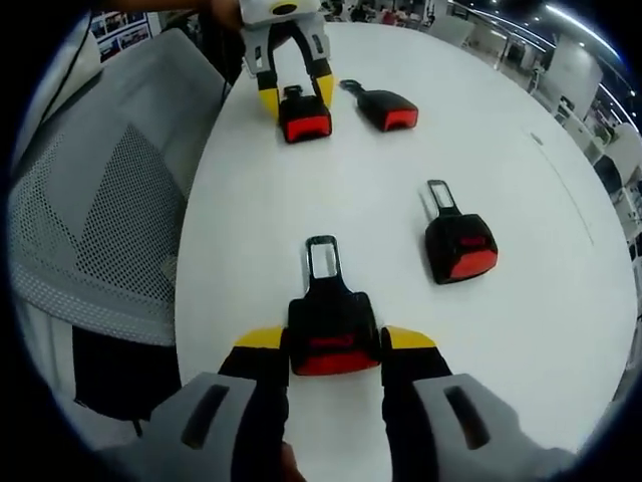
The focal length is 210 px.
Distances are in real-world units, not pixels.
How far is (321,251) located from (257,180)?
97 mm

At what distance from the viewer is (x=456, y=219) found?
0.444 ft

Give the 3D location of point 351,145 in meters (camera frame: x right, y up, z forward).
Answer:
(0.027, 0.103, 0.212)

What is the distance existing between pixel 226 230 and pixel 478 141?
0.35m

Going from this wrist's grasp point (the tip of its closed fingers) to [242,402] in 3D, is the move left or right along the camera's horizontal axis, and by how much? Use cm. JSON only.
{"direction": "left", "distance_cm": 3.0}

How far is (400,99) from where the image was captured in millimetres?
206

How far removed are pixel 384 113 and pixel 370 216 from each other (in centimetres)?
12.4

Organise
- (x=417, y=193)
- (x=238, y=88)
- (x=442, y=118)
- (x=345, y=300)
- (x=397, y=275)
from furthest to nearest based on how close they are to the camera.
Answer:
1. (x=238, y=88)
2. (x=442, y=118)
3. (x=417, y=193)
4. (x=397, y=275)
5. (x=345, y=300)

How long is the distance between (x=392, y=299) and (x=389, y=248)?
3.9 centimetres

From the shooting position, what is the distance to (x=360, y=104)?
23.3 cm

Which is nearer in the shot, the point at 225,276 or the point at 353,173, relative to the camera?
the point at 225,276

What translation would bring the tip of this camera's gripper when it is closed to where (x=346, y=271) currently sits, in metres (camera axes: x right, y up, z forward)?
(0.010, 0.040, 0.022)

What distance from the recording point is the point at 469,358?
4.44 inches

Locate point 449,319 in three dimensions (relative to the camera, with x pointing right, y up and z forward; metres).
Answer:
(0.089, -0.057, 0.128)

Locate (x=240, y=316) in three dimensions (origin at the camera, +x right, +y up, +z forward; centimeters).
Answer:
(-6.0, -5.2, 13.2)

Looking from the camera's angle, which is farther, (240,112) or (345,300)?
(240,112)

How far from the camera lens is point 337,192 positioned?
0.592ft

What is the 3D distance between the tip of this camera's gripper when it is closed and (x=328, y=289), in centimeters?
3.2

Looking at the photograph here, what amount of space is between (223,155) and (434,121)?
292mm

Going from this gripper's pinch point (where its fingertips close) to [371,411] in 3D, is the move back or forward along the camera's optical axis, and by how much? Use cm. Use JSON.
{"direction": "back", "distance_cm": 2.4}

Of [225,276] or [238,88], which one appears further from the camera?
[238,88]

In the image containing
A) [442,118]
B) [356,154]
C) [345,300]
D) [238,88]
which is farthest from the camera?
[238,88]

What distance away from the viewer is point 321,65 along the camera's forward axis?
180mm

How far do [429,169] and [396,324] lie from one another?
16.1 centimetres

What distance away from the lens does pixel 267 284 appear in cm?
14.3

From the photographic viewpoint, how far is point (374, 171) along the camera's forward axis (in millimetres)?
193

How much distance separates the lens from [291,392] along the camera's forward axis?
4.30 inches
